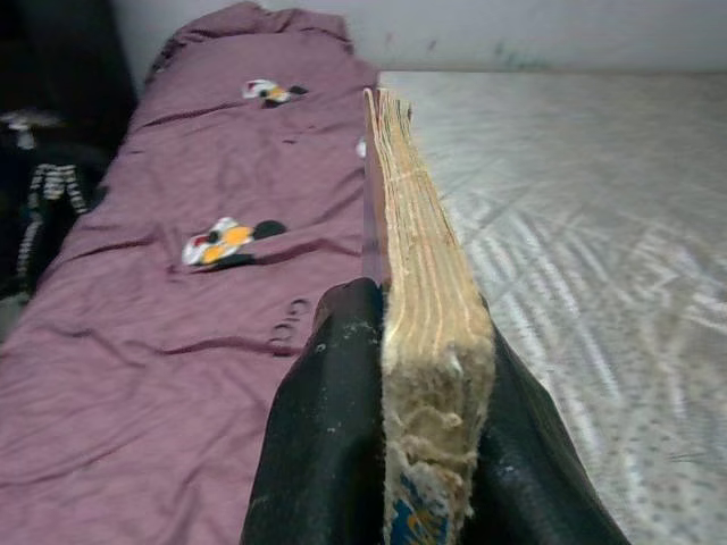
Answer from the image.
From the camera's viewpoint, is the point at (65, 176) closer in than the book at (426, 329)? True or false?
False
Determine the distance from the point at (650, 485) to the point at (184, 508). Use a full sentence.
The Euclidean distance from the point at (650, 485) to the point at (184, 508) measures 16.3in.
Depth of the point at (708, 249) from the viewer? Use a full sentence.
The point at (708, 249) has a depth from the camera of 27.5in.
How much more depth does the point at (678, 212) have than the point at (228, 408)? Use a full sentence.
From the viewpoint, the point at (678, 212) is farther than the point at (228, 408) by approximately 12.8in.
